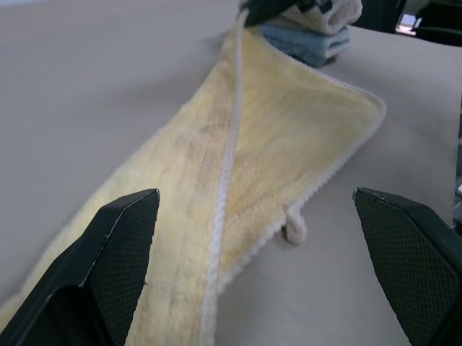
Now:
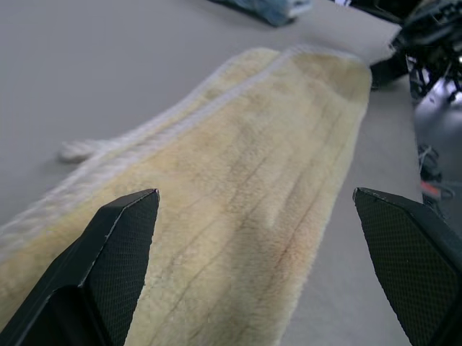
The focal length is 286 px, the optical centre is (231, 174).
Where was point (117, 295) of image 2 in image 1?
on the gripper
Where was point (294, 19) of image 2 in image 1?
[333, 58]
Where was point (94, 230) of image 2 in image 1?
on the gripper
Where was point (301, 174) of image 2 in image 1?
[312, 196]
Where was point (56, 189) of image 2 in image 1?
hidden
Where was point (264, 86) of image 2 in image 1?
[292, 122]
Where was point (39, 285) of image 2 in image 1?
on the gripper
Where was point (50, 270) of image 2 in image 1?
on the gripper
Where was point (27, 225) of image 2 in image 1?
hidden
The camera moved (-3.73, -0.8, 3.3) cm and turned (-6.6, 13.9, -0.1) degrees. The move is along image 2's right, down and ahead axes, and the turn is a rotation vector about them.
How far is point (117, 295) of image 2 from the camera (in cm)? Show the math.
Match in image 1: it moves with the camera, so can't triangulate
Depth ≈ 6.7 cm
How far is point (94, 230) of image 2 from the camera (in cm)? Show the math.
Match in image 1: it moves with the camera, so can't triangulate
Depth ≈ 6.7 cm
